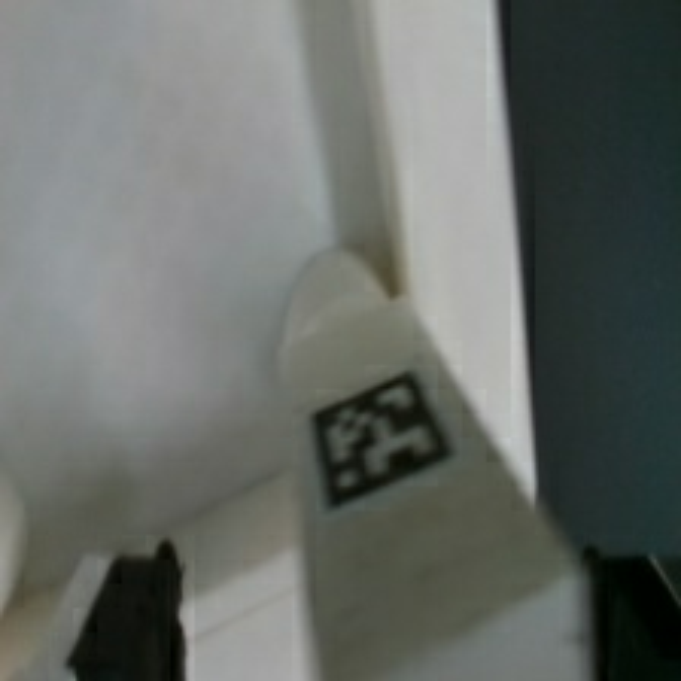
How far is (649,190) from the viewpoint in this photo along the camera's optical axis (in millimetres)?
153

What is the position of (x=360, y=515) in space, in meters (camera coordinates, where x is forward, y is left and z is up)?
(0.075, -0.002, -0.016)

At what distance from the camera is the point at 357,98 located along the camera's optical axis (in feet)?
0.44

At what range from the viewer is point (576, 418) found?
0.17m

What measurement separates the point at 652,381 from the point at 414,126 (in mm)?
113

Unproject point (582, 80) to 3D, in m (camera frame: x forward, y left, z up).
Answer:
(0.144, -0.070, 0.043)

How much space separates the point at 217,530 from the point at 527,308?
10.5 centimetres

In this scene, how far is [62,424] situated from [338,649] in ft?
0.37

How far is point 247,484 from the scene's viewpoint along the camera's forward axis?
152 mm

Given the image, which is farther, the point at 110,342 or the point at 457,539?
the point at 110,342

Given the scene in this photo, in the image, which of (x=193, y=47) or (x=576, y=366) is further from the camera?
(x=576, y=366)

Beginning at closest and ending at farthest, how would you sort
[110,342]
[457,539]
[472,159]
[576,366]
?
[457,539]
[472,159]
[110,342]
[576,366]

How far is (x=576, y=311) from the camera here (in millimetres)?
158

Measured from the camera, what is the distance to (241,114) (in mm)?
131

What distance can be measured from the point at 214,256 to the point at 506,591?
0.327 ft

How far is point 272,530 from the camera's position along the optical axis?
5.32 inches

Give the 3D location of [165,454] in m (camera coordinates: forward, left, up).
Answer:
(0.147, 0.055, -0.020)

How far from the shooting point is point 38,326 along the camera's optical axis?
135 mm

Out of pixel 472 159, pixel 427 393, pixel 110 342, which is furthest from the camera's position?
pixel 110 342

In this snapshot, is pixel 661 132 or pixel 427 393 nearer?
pixel 427 393

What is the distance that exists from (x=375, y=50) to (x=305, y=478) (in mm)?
58

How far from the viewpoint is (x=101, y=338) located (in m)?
0.14
